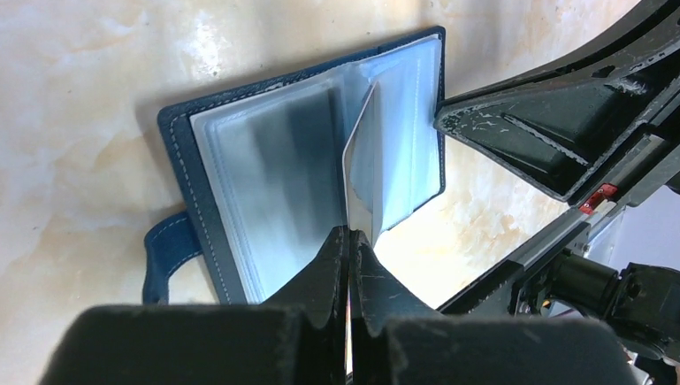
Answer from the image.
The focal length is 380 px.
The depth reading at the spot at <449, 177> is twenty-six centimetres.
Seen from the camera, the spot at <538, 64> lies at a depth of thirty centimetres.
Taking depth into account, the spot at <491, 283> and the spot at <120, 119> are thirty-six centimetres apart.
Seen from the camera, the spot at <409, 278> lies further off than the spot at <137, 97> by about fourteen centimetres.
